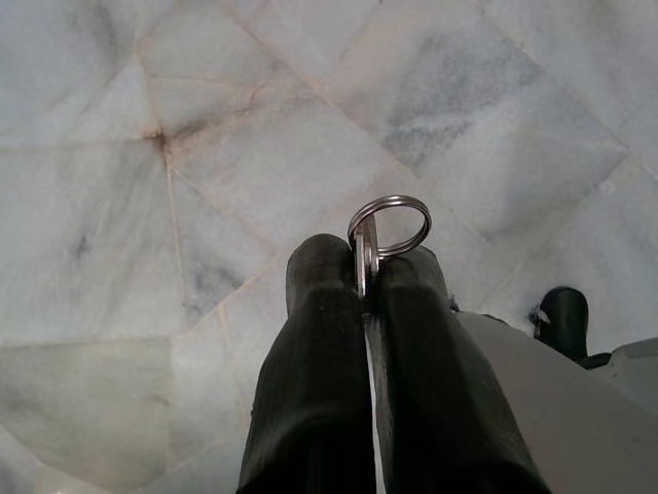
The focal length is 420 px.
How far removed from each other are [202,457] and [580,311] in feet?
2.151

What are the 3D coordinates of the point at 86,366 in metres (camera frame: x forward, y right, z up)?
(0.710, -0.419, -0.205)

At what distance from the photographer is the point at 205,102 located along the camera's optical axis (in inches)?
26.55

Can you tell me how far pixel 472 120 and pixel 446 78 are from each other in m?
0.077

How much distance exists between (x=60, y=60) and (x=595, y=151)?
87.5 centimetres

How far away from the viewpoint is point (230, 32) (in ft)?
2.191

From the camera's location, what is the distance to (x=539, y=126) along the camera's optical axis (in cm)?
64.8

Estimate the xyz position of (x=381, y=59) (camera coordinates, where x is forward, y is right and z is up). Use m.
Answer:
(0.657, 0.078, 0.294)

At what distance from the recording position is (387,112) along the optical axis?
25.90 inches

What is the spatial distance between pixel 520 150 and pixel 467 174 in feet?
0.296

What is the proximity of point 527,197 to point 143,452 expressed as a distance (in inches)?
30.09

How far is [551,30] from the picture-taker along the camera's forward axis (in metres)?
0.644

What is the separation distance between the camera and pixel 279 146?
26.33 inches

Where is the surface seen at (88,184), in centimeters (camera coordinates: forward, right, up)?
(69.4, -40.6, 10.3)

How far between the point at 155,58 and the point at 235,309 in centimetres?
42.9

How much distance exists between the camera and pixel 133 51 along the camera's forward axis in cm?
67.9

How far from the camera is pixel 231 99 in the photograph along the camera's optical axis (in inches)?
26.42

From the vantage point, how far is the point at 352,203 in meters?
0.664
